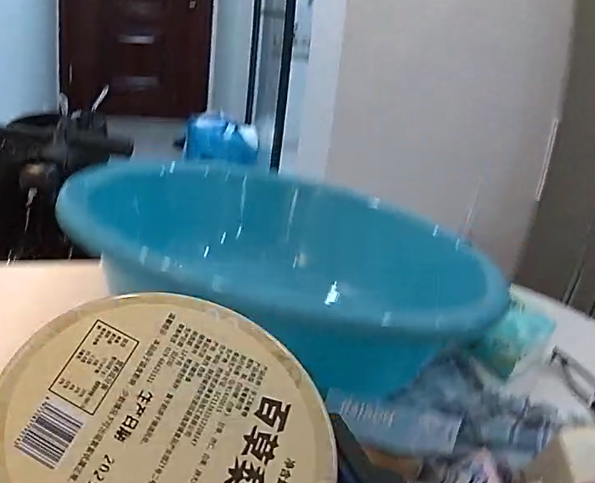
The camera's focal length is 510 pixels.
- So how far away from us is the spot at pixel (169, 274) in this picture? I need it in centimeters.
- About 23.5 cm.
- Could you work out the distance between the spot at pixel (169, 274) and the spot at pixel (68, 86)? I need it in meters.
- About 4.001 m.
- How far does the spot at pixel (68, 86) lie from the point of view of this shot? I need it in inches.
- About 143.1 in.
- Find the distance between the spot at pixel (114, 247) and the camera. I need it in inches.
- About 9.8 in.
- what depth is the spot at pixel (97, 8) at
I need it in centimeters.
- About 345.2 cm.
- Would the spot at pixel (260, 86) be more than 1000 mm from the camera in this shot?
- Yes.
